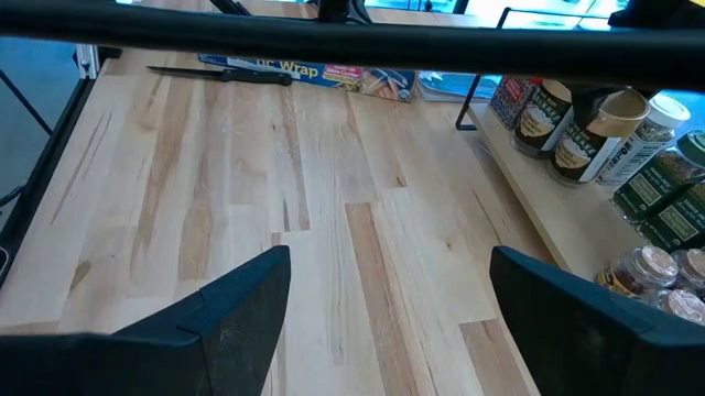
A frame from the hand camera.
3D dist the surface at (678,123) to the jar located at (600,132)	8.1 cm
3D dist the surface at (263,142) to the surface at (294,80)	15.4 cm
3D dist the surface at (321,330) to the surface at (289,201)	15.5 cm
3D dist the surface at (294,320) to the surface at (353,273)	7.6 cm
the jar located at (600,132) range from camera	38.0 cm
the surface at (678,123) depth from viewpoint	37.6 cm
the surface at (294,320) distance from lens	33.0 cm
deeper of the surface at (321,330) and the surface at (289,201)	the surface at (289,201)
